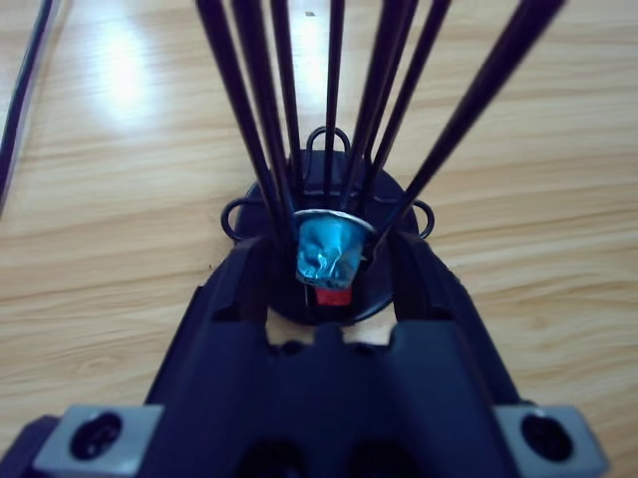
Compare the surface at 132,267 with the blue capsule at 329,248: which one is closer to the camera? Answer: the blue capsule at 329,248
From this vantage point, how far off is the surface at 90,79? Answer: 20.4 centimeters
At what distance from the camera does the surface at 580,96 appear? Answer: 22.1 centimeters
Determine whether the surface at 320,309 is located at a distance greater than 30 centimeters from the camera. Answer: no
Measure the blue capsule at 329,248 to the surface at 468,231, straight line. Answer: 12.2 centimeters
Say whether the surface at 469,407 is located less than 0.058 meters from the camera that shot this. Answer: yes
